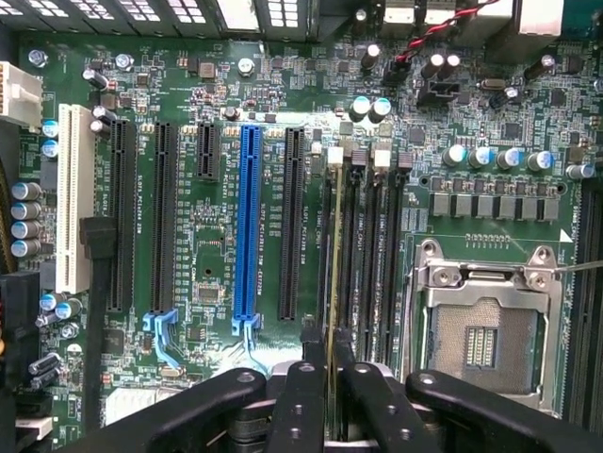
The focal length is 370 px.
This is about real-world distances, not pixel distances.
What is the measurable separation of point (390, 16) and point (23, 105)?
0.558ft

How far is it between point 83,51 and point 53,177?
6.3cm

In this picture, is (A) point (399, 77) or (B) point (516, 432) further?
(A) point (399, 77)

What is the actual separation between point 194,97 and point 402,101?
0.101 meters

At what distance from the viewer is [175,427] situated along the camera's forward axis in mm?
80

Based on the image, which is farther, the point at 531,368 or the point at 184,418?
the point at 531,368

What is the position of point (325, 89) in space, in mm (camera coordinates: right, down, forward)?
(12, -69, 179)

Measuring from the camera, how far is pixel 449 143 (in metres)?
0.180

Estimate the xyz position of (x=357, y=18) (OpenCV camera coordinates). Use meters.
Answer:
(0.026, -0.097, 0.168)

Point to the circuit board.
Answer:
(225,142)

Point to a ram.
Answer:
[336, 235]

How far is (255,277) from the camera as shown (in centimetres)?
18.2

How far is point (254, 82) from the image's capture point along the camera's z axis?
179mm

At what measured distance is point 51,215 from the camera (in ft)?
0.599

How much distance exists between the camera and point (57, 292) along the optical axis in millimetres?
169

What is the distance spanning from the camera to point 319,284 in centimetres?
18.2

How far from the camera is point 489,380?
7.16 inches

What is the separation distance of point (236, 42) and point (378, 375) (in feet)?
0.525

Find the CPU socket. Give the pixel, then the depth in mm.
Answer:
(486, 330), 182 mm
